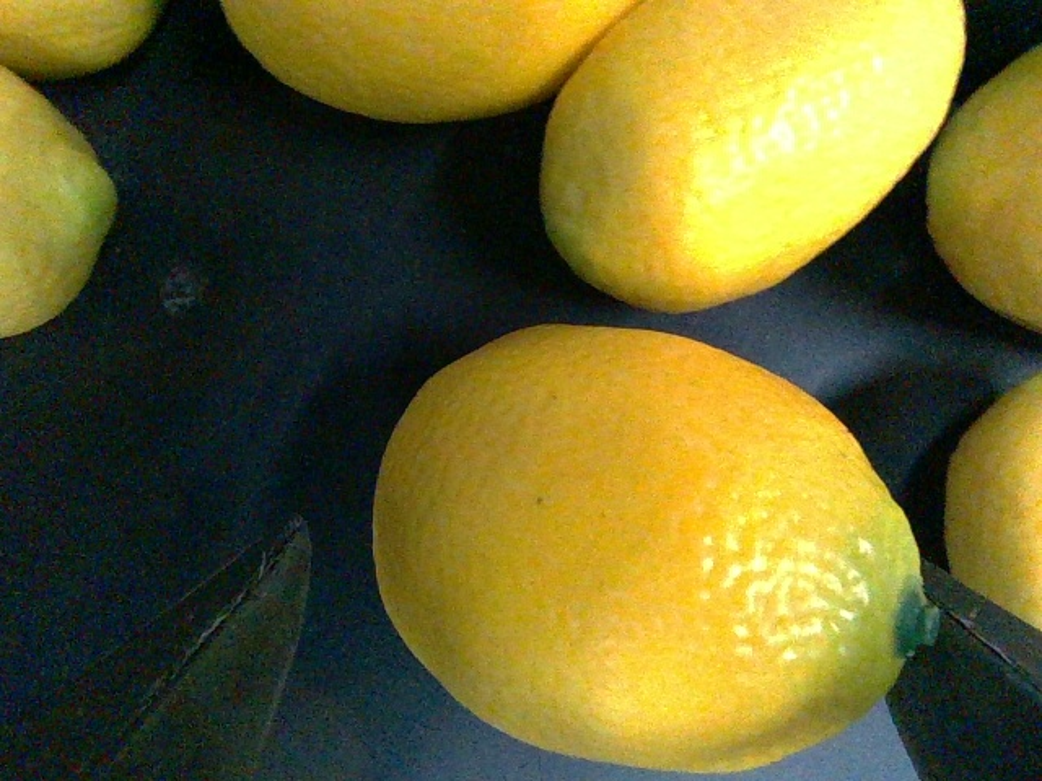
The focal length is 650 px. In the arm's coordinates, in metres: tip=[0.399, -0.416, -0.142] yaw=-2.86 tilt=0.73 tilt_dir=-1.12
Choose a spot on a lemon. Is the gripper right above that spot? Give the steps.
Lemon: pixel (635, 545)
Spot straight below the gripper: (572, 543)
Offset right in the image ≈ 0.009 m
Offset up in the image ≈ 0.000 m
Image right, in the arm's axes = (cos(yaw), sin(yaw)) = (cos(-2.86), sin(-2.86)) = (-0.961, -0.278)
Image up, in the arm's axes = (-sin(yaw), cos(yaw)) = (0.278, -0.961)
Move = offset right × image right + offset up × image up = 0.009 × (-0.961, -0.278) + 0.000 × (0.278, -0.961) = (-0.009, -0.003) m
Target = tip + move = (0.399, -0.416) + (-0.009, -0.003) = (0.390, -0.419) m
Distance to move = √((-0.009)² + (-0.003)²) = 0.009 m
Lined up (within 0.02 m)? 0.009 < 0.02, so yes
